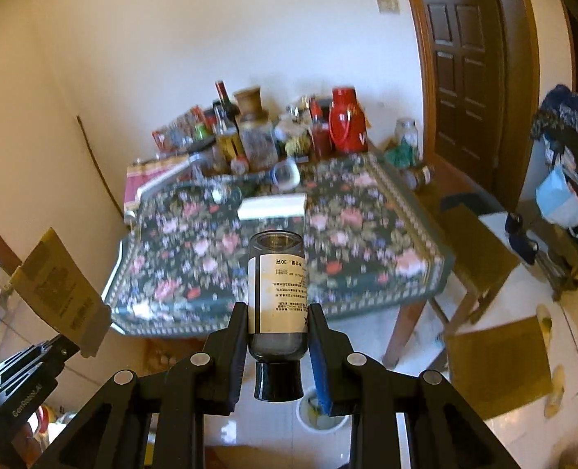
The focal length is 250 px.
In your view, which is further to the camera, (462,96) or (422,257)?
(462,96)

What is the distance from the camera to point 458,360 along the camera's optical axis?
1.513ft

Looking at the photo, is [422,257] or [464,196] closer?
[422,257]

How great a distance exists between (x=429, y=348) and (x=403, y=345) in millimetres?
355

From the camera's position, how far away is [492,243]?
668 millimetres

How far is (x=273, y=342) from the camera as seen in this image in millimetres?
102

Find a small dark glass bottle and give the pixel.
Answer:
(277, 294)

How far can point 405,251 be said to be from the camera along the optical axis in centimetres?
40.4

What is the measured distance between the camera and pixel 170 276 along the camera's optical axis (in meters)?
0.492

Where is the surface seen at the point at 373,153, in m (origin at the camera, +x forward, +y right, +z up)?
(0.658, 0.237, 0.227)

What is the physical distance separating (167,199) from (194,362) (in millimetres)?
692

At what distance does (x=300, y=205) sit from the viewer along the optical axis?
0.539 meters

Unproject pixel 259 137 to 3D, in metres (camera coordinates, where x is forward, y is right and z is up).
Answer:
(0.700, -0.083, 0.283)

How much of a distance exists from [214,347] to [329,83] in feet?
3.307

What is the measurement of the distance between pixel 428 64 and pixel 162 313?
1.227 m

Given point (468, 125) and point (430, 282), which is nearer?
point (430, 282)

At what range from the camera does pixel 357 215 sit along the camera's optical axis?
1.641 feet

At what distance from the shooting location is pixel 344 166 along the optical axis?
0.650m
